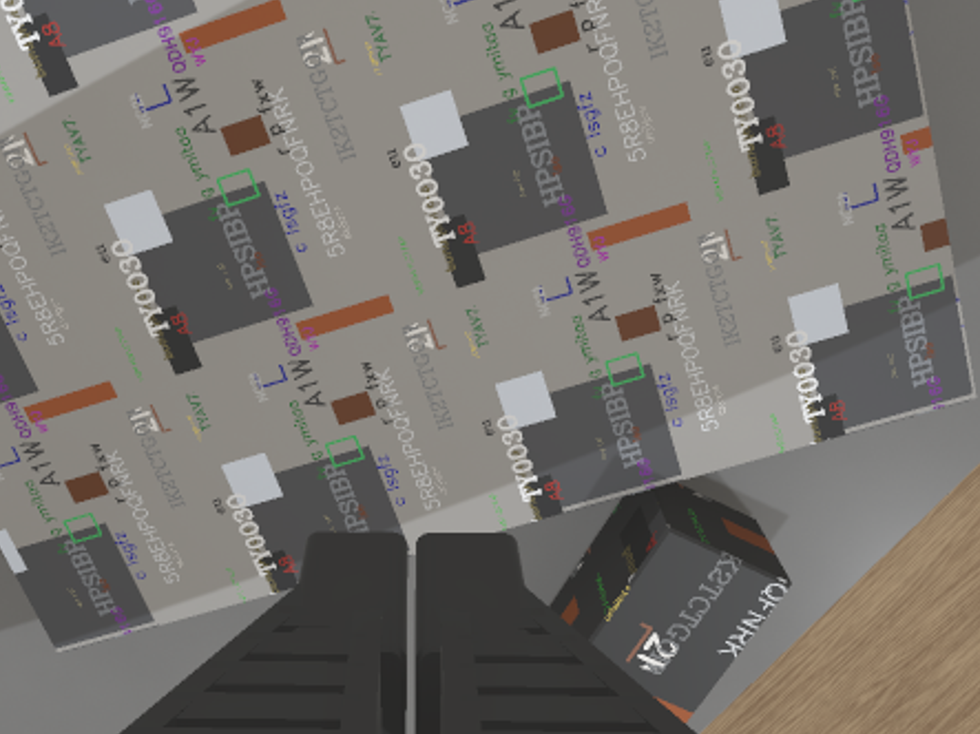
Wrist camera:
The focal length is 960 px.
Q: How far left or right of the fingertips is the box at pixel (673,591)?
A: right by 6 cm
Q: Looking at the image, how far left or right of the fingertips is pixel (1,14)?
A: left by 9 cm
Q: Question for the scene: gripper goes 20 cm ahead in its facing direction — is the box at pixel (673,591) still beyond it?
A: no
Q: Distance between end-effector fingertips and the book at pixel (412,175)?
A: around 12 cm
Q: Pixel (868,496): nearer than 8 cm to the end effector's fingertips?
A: no
